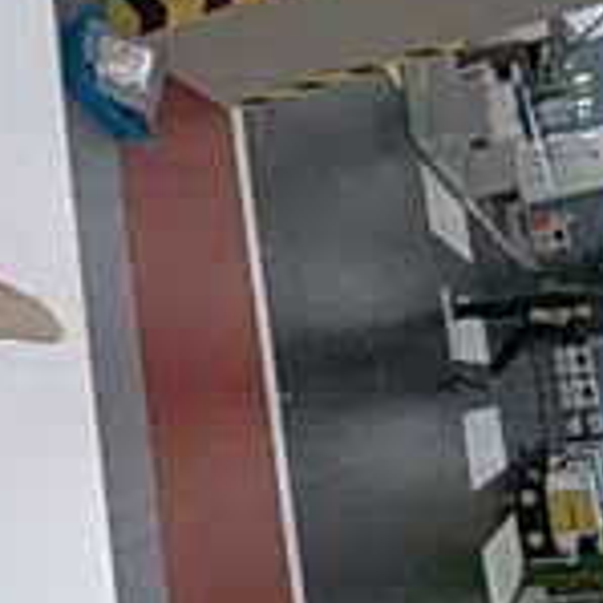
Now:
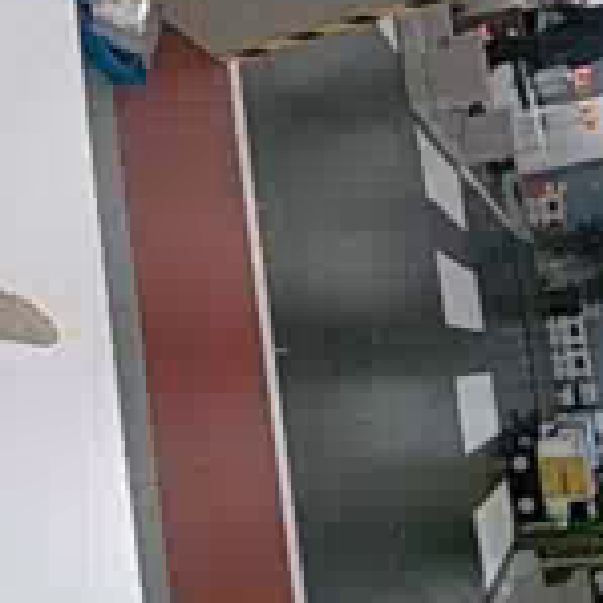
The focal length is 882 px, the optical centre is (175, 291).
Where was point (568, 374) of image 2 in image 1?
[576, 403]
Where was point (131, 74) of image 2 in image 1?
[134, 130]
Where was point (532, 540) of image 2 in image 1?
[541, 576]
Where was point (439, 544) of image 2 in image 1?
[446, 579]
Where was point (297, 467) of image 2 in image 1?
[302, 513]
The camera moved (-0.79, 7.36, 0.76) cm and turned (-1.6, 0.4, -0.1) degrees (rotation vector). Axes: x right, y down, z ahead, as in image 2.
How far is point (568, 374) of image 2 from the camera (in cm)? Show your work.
In image 1: (576, 403)
Lens distortion: small
Corrected for the turn = (576, 403) rotated by (1.6, -0.4, 0.1) degrees = (567, 378)
Shift in y = 378 − 374 = 4 px, too small to triangulate
Depth by eye ≈ 1376.3 cm
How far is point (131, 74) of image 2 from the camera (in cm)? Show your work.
In image 1: (134, 130)
Lens distortion: small
Corrected for the turn = (134, 130) rotated by (1.6, -0.4, 0.1) degrees = (128, 104)
Shift in y = 104 − 74 = 30 px
Pixels from centre = 104 − 291 = -187 px
Depth = (focal length × move down − pixels from centre × move ahead) ÷ shift = (882 × 7.36 − (-187) × 0.76) ÷ 30 = (6491.52 − (-142.12)) ÷ 30 = 6633.64 ÷ 30 = 221.1 cm
